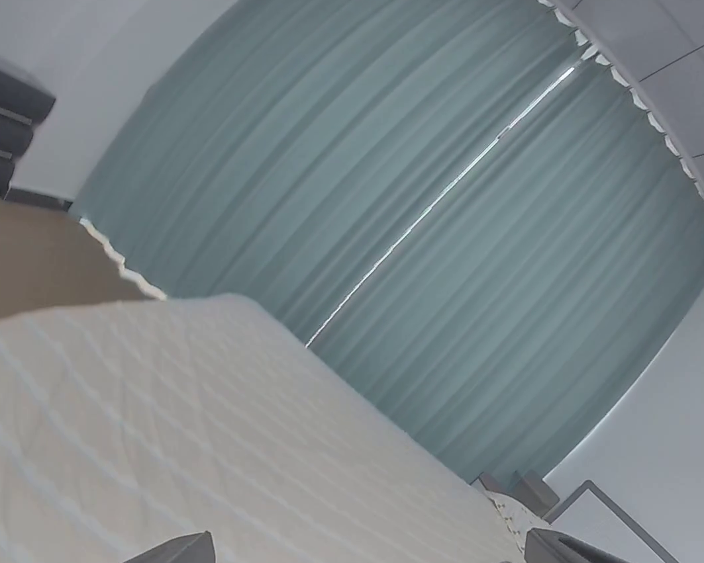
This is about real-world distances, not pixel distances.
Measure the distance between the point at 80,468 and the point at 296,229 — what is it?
1528mm

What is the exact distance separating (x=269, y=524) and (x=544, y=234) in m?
1.872

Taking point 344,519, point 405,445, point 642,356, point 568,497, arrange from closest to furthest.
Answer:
point 344,519 → point 405,445 → point 568,497 → point 642,356

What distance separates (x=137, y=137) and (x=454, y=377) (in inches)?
85.86

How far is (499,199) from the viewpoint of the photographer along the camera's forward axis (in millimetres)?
1736

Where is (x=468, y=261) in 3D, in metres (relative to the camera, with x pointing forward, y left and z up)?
(1.735, -0.590, 0.116)

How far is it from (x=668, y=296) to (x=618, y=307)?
45.8cm

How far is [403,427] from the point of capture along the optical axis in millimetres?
1736

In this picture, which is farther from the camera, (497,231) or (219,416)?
(497,231)

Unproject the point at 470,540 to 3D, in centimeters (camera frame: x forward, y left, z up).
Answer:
(80.6, -36.2, -76.8)

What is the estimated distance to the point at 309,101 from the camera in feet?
5.686

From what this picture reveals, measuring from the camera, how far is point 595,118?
174.2 centimetres

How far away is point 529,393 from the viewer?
5.672 feet

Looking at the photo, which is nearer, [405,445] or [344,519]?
[344,519]

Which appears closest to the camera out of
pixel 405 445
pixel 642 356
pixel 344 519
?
pixel 344 519

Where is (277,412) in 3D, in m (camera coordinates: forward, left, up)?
(0.729, 0.173, -0.289)

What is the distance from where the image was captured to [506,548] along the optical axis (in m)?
0.934

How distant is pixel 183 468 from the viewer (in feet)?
1.248

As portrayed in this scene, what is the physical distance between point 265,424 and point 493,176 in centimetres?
165.2

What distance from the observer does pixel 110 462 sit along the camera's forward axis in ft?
0.998

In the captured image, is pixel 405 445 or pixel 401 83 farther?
pixel 401 83

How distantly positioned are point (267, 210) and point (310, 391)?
1.035 meters

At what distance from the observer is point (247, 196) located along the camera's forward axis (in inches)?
68.31
